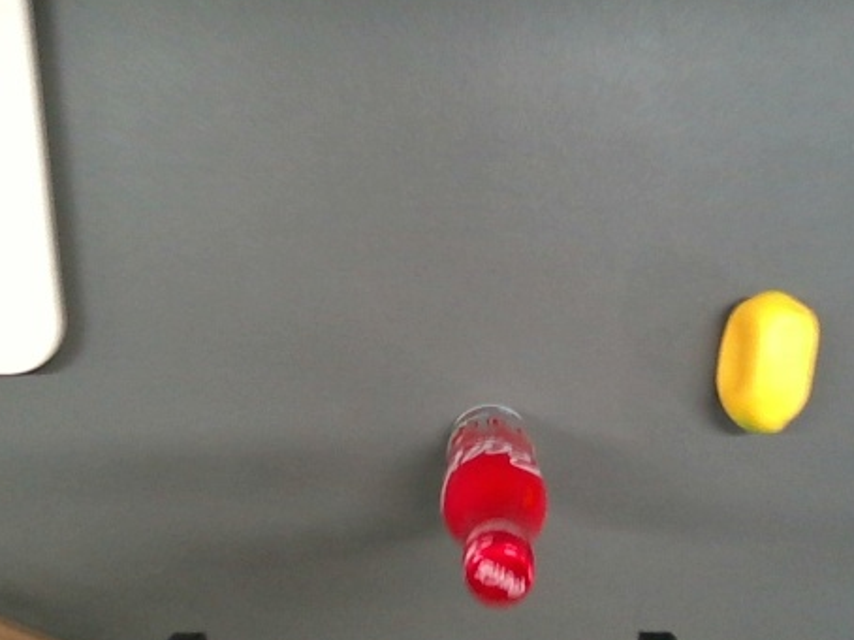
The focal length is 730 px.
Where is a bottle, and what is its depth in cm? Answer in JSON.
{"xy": [495, 496], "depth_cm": 30.6}
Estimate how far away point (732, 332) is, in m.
0.427
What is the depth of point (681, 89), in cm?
41.6
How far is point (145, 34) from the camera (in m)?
0.407
